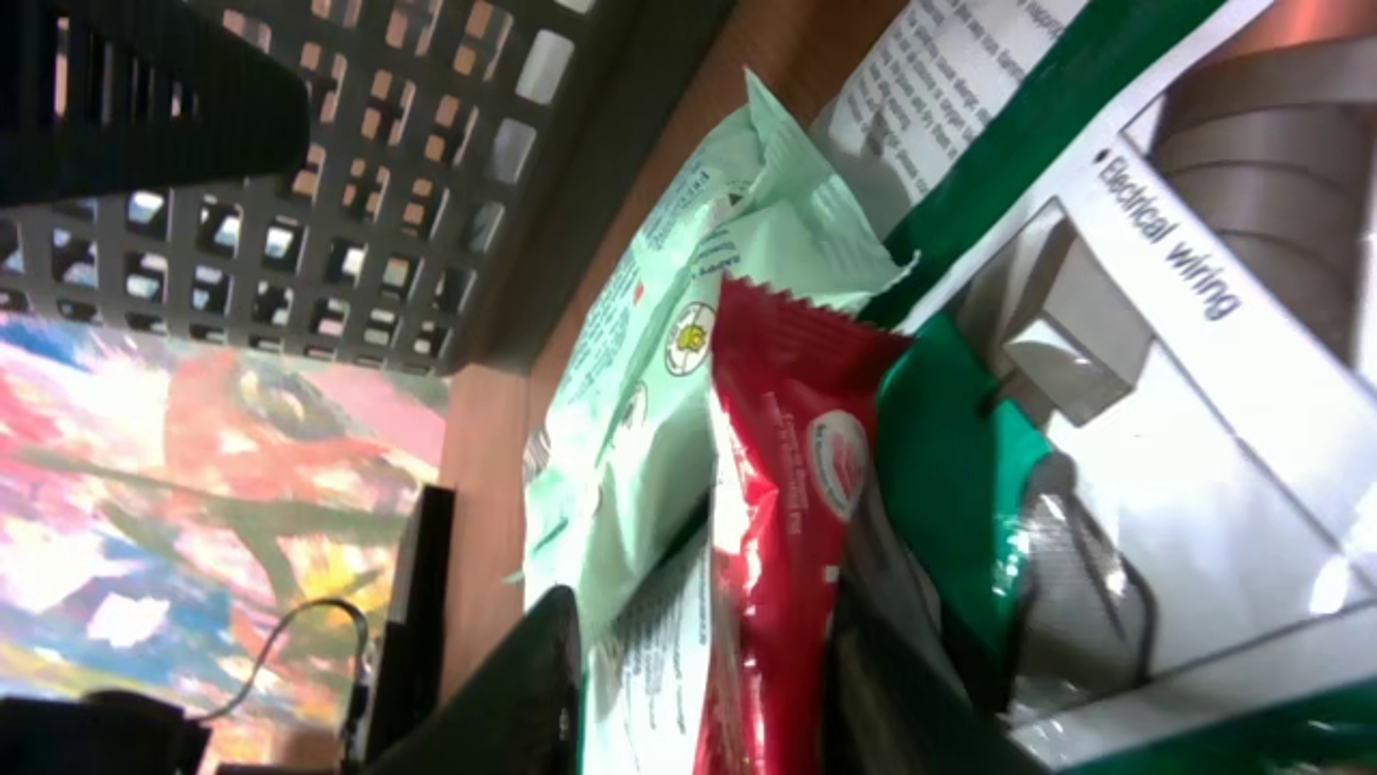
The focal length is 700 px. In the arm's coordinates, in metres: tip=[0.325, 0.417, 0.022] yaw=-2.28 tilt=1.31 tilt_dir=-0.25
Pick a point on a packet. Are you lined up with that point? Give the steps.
Packet: pixel (758, 218)
Spot straight below the gripper: (797, 660)
Gap right in the image: about 0.019 m (as if seen from straight overhead; perspective puts the point's pixel left of the landing spot)
Gap up in the image: about 0.069 m
Image right, in the arm's axes = (cos(yaw), sin(yaw)) = (cos(-2.28), sin(-2.28)) = (-0.651, -0.759)
Image up, in the arm's axes = (-sin(yaw), cos(yaw)) = (0.759, -0.651)
Move = gap right * image right + gap up * image up = 0.019 * (-0.651, -0.759) + 0.069 * (0.759, -0.651) = (0.040, -0.059) m
Target = tip + move = (0.325, 0.417) + (0.040, -0.059) = (0.365, 0.358) m
Length of the move = sqrt(0.040^2 + (-0.059)^2) = 0.071 m
Lined up (within 0.02 m)? 0.071 >= 0.02, so no
